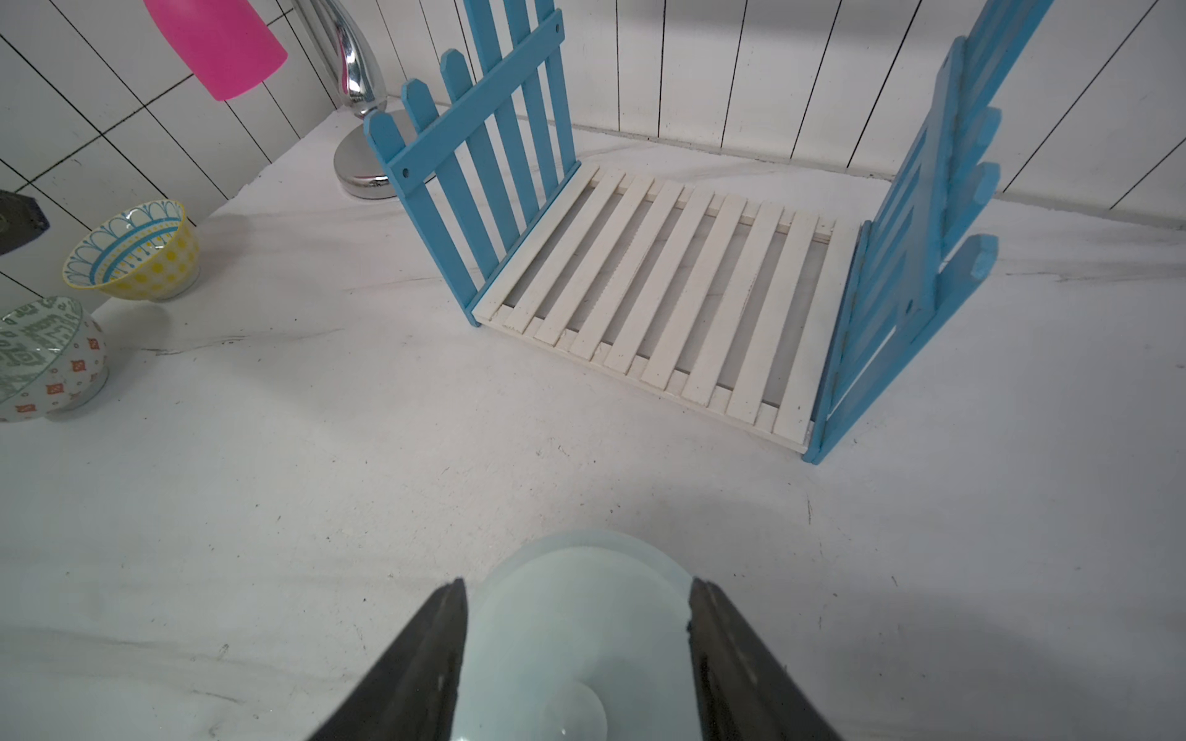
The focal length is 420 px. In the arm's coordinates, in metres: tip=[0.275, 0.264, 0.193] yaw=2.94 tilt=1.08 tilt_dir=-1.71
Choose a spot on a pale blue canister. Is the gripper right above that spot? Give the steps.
Pale blue canister: at (579, 615)
Going straight down, the gripper lands at: (599, 633)
Error right in the picture ≈ -0.007 m
Error up in the picture ≈ 0.005 m
Picture right, in the arm's axes = (cos(yaw), sin(yaw)) = (cos(2.94), sin(2.94)) = (-0.980, 0.200)
Picture up, in the arm's axes = (-sin(yaw), cos(yaw)) = (-0.200, -0.980)
Move = error right × picture right + error up × picture up = -0.007 × (-0.980, 0.200) + 0.005 × (-0.200, -0.980) = (0.006, -0.006) m
New position = tip + move = (0.275, 0.264) + (0.006, -0.006) = (0.281, 0.258) m
Distance to move = √(0.006² + (-0.006)²) = 0.008 m
Lined up (within 0.02 m)? 0.008 < 0.02, so yes
